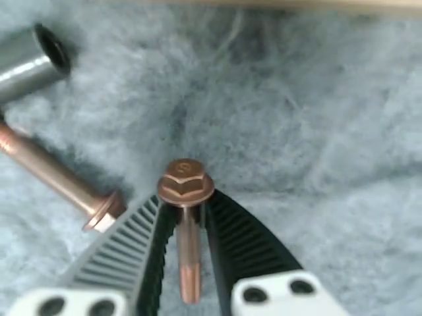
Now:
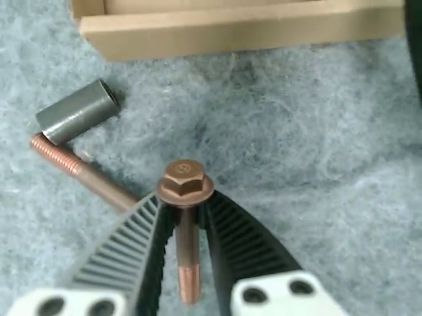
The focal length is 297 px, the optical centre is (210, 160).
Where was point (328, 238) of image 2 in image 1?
[304, 246]
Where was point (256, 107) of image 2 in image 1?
[254, 93]
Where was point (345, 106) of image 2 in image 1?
[365, 106]
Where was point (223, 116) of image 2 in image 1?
[210, 99]
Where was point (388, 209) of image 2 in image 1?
[372, 224]
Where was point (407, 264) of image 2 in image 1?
[373, 274]
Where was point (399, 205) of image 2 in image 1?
[385, 222]
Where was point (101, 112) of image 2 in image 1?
[43, 76]
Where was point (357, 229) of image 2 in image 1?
[334, 239]
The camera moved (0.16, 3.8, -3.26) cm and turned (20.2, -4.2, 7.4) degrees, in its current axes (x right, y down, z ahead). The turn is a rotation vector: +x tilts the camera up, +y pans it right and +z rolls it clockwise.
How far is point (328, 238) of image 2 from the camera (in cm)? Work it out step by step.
Same point in image 1: (304, 246)
Lens distortion: small
Without the rotation = (304, 246) rotated by (-20.2, 4.2, -7.4) degrees = (369, 365)
Parallax in y = 365 - 238 = 127 px
Pixels from centre = 365 - 160 = 205 px
Depth = (focal length * move down - pixels from centre * move ahead) / parallax = (297 * 3.8 - 205 * (-3.26)) / 127 = (1128.6 - (-668.3)) / 127 = 1796.9 / 127 = 14.1 cm
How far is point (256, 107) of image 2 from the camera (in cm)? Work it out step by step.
Same point in image 1: (254, 93)
Lens distortion: small
Without the rotation = (254, 93) rotated by (-20.2, 4.2, -7.4) degrees = (273, 192)
Parallax in y = 192 - 107 = 85 px
Pixels from centre = 192 - 160 = 32 px
Depth = (focal length * move down - pixels from centre * move ahead) / parallax = (297 * 3.8 - 32 * (-3.26)) / 85 = (1128.6 - (-104.32)) / 85 = 1232.92 / 85 = 14.5 cm
